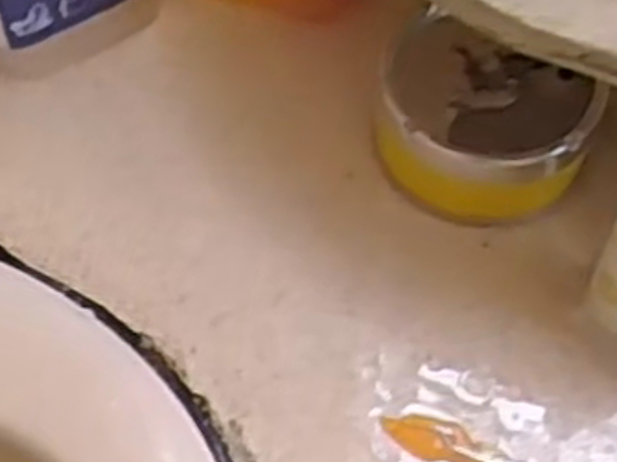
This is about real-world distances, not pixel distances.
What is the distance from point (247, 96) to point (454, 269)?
0.135 metres

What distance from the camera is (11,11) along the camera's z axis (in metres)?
0.556

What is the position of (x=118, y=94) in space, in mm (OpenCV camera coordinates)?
(-94, -67, 594)

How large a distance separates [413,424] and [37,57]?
270 millimetres

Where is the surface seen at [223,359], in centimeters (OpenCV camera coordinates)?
(-3.7, 5.7, 52.3)

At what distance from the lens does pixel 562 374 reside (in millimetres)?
524

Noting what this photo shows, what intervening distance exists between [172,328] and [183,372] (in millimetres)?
23

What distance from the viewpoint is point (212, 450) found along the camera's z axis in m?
0.497

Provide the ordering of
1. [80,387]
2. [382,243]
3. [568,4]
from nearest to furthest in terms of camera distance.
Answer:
[568,4]
[80,387]
[382,243]

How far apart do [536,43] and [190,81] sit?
0.697 feet

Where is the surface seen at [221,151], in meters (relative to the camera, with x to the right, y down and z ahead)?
(-0.042, -0.038, 0.579)

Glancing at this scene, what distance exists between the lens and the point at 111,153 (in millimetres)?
579

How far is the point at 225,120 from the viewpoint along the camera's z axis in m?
0.588

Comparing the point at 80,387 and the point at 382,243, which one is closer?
the point at 80,387

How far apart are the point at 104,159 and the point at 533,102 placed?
0.664 feet

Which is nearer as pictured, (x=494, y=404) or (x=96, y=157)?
(x=494, y=404)

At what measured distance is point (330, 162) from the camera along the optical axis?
577 millimetres

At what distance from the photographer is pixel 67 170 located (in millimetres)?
574

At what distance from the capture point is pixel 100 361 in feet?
1.681

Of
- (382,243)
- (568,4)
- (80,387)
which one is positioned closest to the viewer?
(568,4)

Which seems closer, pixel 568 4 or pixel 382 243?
pixel 568 4

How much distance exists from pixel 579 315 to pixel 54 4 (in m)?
0.281

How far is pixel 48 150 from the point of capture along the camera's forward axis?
0.579 m
